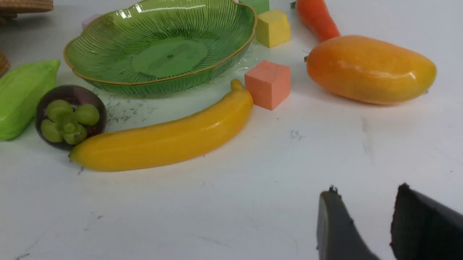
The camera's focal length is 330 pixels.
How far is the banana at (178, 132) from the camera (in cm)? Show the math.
Physical span ≈ 16.2 cm
Endpoints: (89, 169), (253, 103)
Span in pixels = √((253 - 89)² + (169 - 103)²) = 177 px
Distance = focal length × physical span / span in pixels = 330 × 16.2 / 177 = 30.2 cm
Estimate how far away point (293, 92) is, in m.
0.359
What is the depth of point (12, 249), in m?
0.253
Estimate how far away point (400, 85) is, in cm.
29.5
